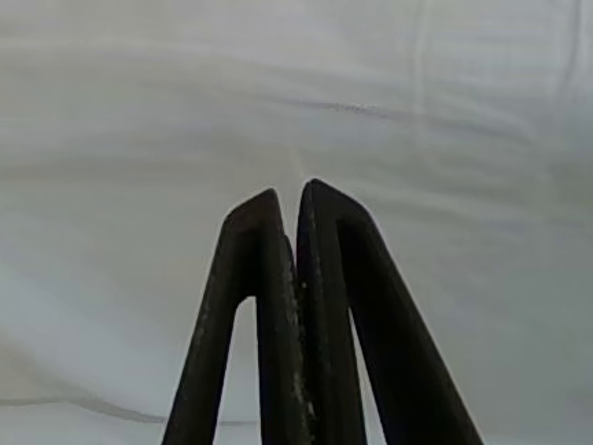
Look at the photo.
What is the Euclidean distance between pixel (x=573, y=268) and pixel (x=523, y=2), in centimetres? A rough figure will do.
11 centimetres

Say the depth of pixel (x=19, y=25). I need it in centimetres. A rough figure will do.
35 centimetres

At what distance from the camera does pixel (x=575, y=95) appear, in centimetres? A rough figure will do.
33 centimetres

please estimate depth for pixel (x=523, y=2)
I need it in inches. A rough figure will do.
13 inches

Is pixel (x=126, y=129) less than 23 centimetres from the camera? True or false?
false

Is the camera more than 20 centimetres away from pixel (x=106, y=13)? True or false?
true

